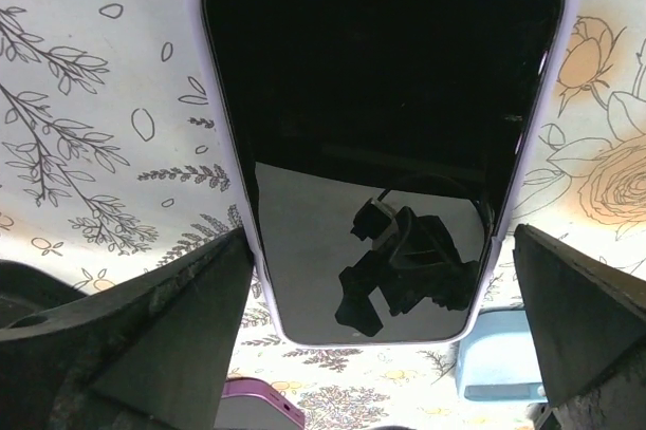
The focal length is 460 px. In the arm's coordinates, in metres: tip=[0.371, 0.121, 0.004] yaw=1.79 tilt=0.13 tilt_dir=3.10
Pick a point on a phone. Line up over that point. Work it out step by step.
Phone: pixel (383, 31)
Going straight down, the gripper lands at: (383, 237)
Offset right in the picture ≈ 0.000 m
Offset up in the picture ≈ 0.075 m
Picture right, in the arm's axes = (cos(yaw), sin(yaw)) = (cos(1.79), sin(1.79)) = (-0.217, 0.976)
Picture up, in the arm's axes = (-sin(yaw), cos(yaw)) = (-0.976, -0.217)
Move = offset right × picture right + offset up × picture up = 0.000 × (-0.217, 0.976) + 0.075 × (-0.976, -0.217) = (-0.073, -0.016) m
Goal = tip + move = (0.371, 0.121) + (-0.073, -0.016) = (0.298, 0.105) m
Length of the move = √((-0.073)² + (-0.016)²) = 0.075 m
Lined up before moving (within 0.02 m)? 0.075 ≥ 0.02, so no
